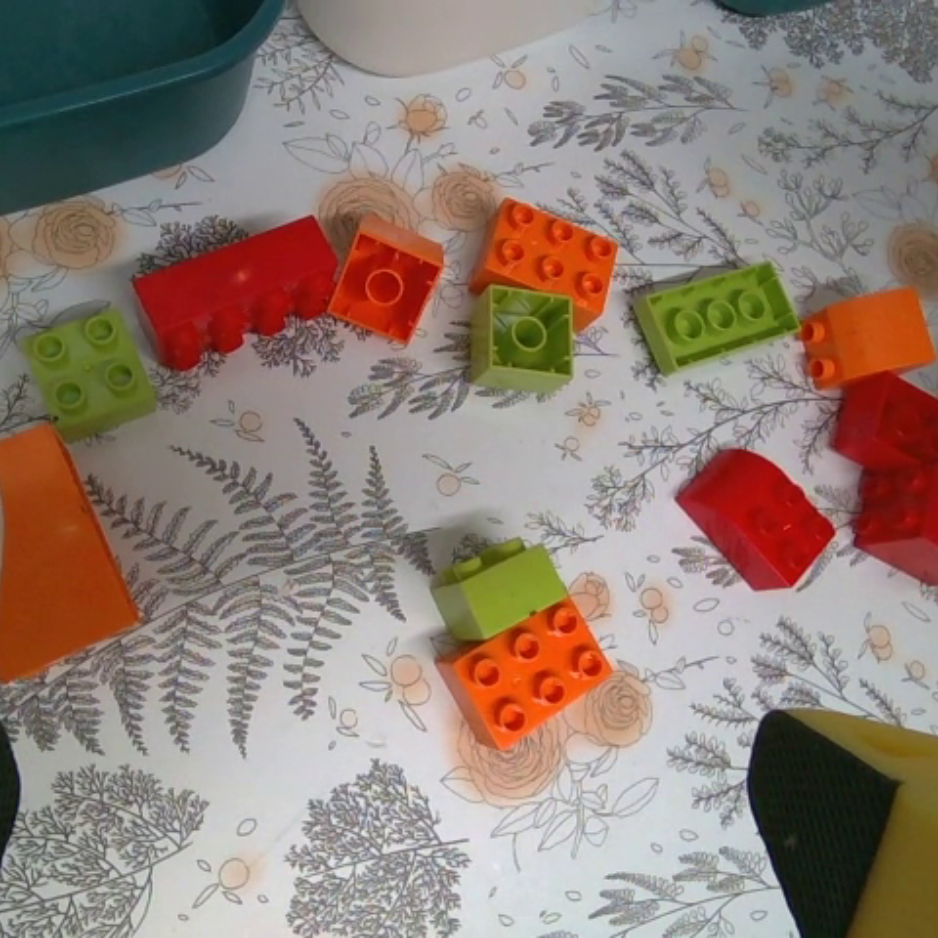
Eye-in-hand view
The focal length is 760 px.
**So in this shot, is the green square brick at (88, 370) right or left of the white tub at (387, 38)?**
Left

**For the light green brick at (700, 321) to end up horizontally centred in the image, which way sideways does it need to move?**
Left

**The orange brick at (540, 253) stays where it is. Does the green square brick at (88, 370) need to be moved left or right to reach it?**
Right

**Down or up in the picture: which way must the white tub at (387, 38) go to end up at the light green brick at (700, 321)?**
Down

